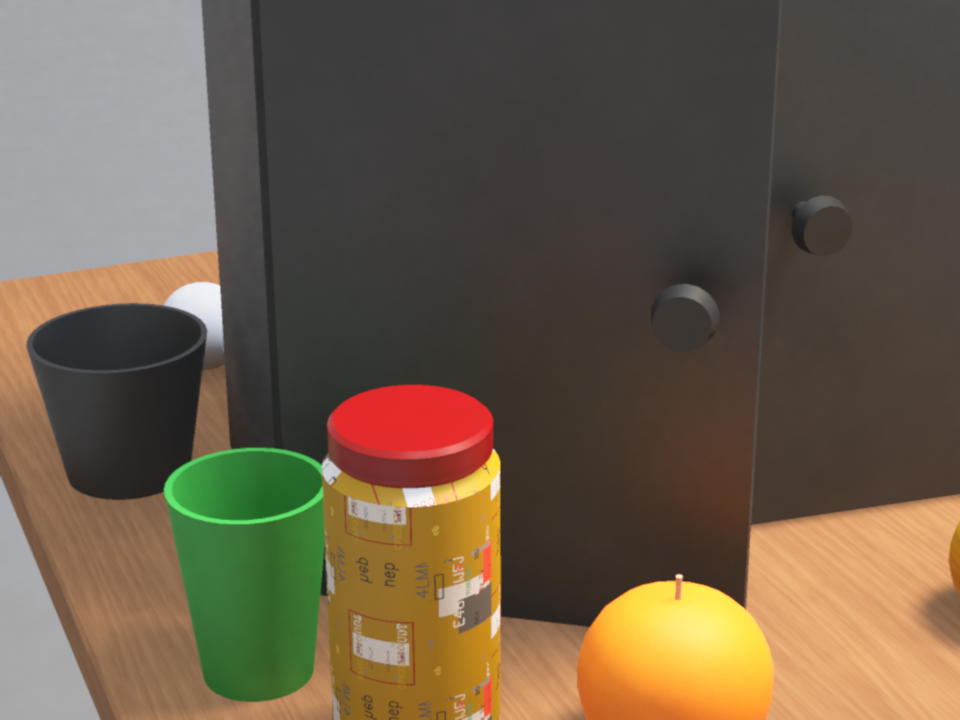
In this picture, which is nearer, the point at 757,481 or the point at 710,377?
the point at 710,377

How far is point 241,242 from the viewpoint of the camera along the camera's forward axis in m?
0.895

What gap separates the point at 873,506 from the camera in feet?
3.144

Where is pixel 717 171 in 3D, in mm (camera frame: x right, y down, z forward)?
(95, -75, 757)

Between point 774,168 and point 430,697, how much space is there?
0.992 ft

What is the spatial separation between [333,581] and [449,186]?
0.572 ft

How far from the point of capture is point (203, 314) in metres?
1.093

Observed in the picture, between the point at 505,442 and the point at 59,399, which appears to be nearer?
the point at 505,442

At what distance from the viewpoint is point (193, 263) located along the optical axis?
1287 mm

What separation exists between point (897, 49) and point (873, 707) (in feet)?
0.967

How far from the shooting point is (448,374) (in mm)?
820

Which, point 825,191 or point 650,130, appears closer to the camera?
point 650,130

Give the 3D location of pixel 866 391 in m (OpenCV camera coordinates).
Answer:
(0.189, 0.015, 0.929)

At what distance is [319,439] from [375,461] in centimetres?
16.6

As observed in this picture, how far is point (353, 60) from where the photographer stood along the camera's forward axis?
77.3cm

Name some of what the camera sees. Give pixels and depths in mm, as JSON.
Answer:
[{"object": "cup", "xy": [123, 409], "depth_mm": 943}]

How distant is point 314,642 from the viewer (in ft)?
2.675

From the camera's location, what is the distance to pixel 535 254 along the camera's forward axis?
2.587 ft
